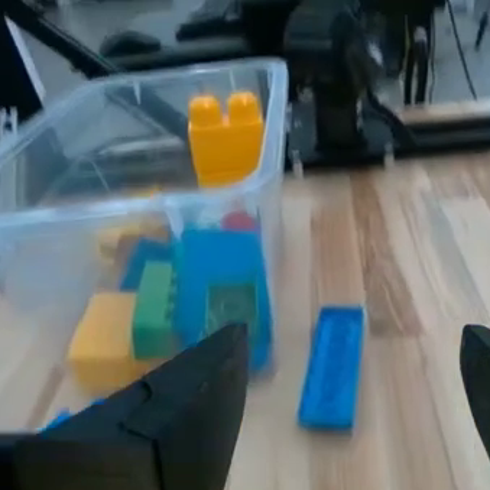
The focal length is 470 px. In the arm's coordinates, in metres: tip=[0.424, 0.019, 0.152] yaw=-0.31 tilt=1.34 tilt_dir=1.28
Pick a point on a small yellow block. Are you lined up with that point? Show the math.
Small yellow block: pixel (104, 367)
Going straight down, the gripper lands: below the image
Error right in the image ≈ -0.162 m
Error up in the image ≈ 0.134 m
Image right, in the arm's axes = (cos(yaw), sin(yaw)) = (cos(-0.31), sin(-0.31)) = (0.952, -0.305)
Image up, in the arm's axes = (-sin(yaw), cos(yaw)) = (0.305, 0.952)
Move = error right · image right + error up · image up = -0.162 · (0.952, -0.305) + 0.134 · (0.305, 0.952) = (-0.113, 0.177) m
Target = tip + move = (0.424, 0.019) + (-0.113, 0.177) = (0.311, 0.196) m
Distance to move = √((-0.113)² + 0.177²) = 0.210 m
Lined up (within 0.02 m)? 0.210 ≥ 0.02, so no
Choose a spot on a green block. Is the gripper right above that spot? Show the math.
Green block: pixel (156, 344)
Going straight down, the gripper lands: below the image
Error right in the image ≈ -0.122 m
Error up in the image ≈ 0.135 m
Image right, in the arm's axes = (cos(yaw), sin(yaw)) = (cos(-0.31), sin(-0.31)) = (0.952, -0.305)
Image up, in the arm's axes = (-sin(yaw), cos(yaw)) = (0.305, 0.952)
Move = error right · image right + error up · image up = -0.122 · (0.952, -0.305) + 0.135 · (0.305, 0.952) = (-0.075, 0.166) m
Target = tip + move = (0.424, 0.019) + (-0.075, 0.166) = (0.349, 0.185) m
Distance to move = √((-0.075)² + 0.166²) = 0.182 m
Lined up (within 0.02 m)? 0.182 ≥ 0.02, so no
